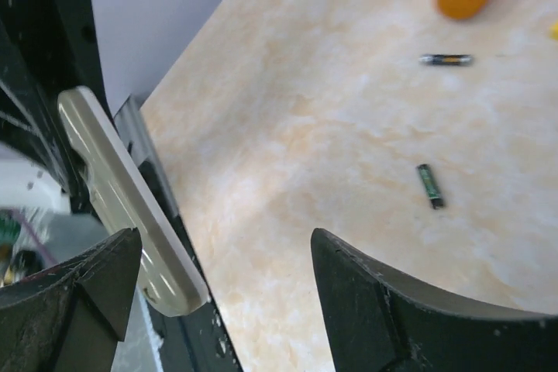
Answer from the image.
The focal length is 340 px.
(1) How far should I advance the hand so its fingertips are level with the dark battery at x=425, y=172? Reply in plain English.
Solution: 126 millimeters ahead.
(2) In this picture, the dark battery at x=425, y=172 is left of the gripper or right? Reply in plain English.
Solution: Right, that's it.
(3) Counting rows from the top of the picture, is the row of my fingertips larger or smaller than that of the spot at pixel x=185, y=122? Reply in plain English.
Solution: The row number is larger for the fingertips.
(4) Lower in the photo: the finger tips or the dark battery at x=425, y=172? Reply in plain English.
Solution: In the photo, the finger tips appear lower than the dark battery at x=425, y=172.
